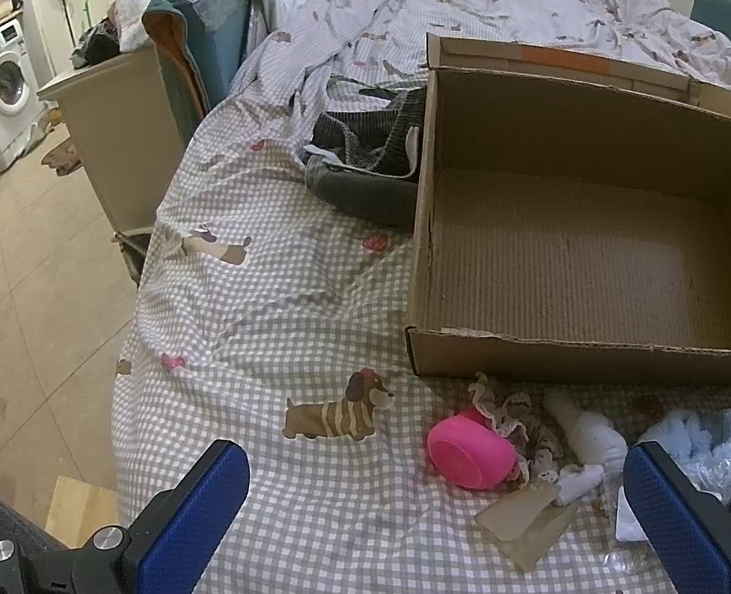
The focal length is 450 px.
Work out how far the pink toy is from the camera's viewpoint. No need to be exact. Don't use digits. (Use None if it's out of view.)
twenty-one centimetres

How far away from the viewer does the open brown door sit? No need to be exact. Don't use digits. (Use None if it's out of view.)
None

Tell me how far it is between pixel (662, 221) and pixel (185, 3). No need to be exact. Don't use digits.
fifty-seven centimetres

